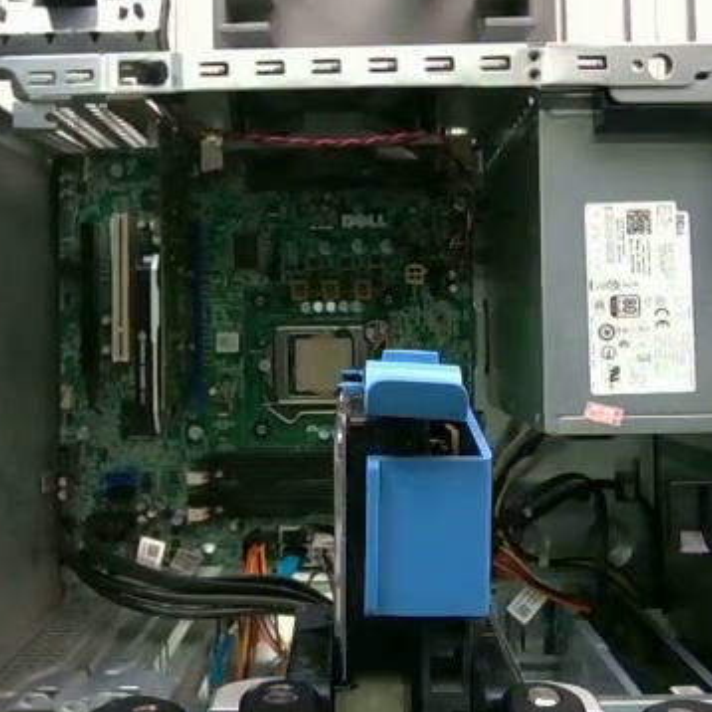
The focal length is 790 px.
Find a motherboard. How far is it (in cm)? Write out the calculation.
Position in the image: (223, 289)
Opposite edges: (59, 358), (471, 356)
Size in pixels = sqrt((471 - 59)^2 + (358 - 356)^2) = 412 px
Physical size: about 24.1 cm
Depth = focal length * physical size / size in pixels = 790 * 24.1 / 412 = 46.2 cm
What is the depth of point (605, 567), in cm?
45.5
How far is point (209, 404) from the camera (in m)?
0.458
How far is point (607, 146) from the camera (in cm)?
32.0
